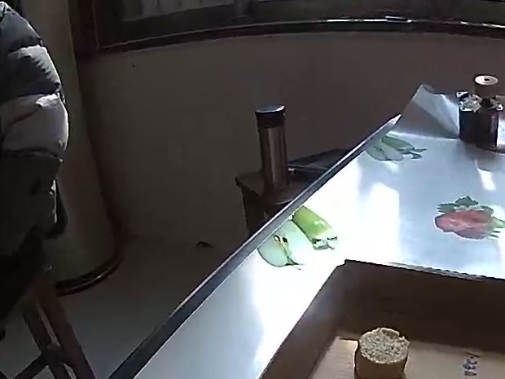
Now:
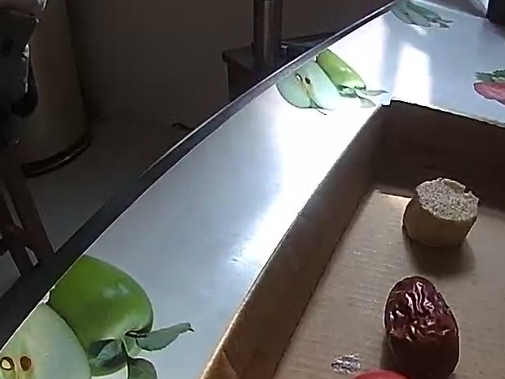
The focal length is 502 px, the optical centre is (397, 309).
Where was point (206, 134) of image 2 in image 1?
[202, 300]
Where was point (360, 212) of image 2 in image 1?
[323, 356]
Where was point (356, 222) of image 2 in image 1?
[319, 365]
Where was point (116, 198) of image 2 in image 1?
[136, 356]
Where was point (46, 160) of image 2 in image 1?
[78, 278]
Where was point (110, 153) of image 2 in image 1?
[139, 272]
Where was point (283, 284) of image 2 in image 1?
out of view
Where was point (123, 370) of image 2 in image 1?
out of view
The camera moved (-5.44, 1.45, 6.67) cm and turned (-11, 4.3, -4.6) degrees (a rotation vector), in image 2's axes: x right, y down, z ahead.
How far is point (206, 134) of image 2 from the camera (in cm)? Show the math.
Match in image 1: (202, 300)
Lens distortion: too large to triangulate
Depth by eye ≈ 25.0 cm
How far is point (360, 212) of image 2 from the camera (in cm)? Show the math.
Match in image 1: (323, 356)
Lens distortion: small
Without the rotation = (323, 356) rotated by (11, -4.3, 4.6) degrees = (284, 252)
Parallax in x = 284 - 360 = -76 px
Pixels from centre = 284 - 397 = -113 px
Depth = (focal length × move right - pixels from centre × move ahead) / parallax = (502 × (-5.44) - (-113) × 6.67) / (-76) = (-2730.88 - (-753.71)) / (-76) = -1977.17 / (-76) = 26.0 cm
